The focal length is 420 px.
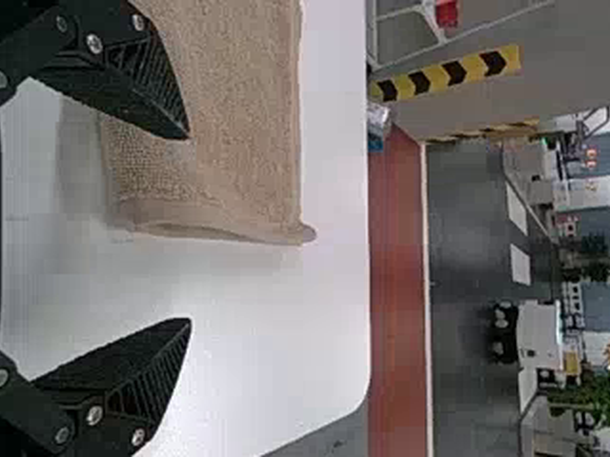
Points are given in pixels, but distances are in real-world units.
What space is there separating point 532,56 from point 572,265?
42.054 feet

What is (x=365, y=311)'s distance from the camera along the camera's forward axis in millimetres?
420

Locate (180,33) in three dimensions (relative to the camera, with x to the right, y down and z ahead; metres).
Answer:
(-0.074, -0.117, 0.255)

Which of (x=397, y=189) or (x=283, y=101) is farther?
(x=397, y=189)

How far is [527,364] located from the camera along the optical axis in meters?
4.104

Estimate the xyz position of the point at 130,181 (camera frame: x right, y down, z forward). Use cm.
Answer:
(-8.4, -2.3, 20.9)

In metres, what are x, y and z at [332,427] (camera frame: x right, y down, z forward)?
(0.120, 0.850, 1.759)

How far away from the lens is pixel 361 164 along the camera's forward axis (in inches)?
17.58

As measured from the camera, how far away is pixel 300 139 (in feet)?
1.113

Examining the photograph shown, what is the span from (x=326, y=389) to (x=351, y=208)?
6.83 inches

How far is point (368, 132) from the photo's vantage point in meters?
2.089

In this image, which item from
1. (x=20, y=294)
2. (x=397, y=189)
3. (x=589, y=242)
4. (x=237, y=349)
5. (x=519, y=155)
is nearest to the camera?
(x=20, y=294)

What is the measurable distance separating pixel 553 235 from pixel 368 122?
11684mm

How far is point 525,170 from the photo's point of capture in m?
6.195

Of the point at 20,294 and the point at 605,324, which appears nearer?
the point at 20,294

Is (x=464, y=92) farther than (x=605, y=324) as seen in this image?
No

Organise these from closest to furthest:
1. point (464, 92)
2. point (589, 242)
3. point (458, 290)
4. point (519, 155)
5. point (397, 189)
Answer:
point (464, 92), point (397, 189), point (458, 290), point (519, 155), point (589, 242)

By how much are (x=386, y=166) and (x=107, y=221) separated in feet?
7.763

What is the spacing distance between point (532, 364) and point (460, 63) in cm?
345.5

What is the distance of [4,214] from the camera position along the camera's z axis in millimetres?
183

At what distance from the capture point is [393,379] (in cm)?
230.4

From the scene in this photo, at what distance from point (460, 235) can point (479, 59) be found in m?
2.050

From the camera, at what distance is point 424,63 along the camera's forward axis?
2086 mm
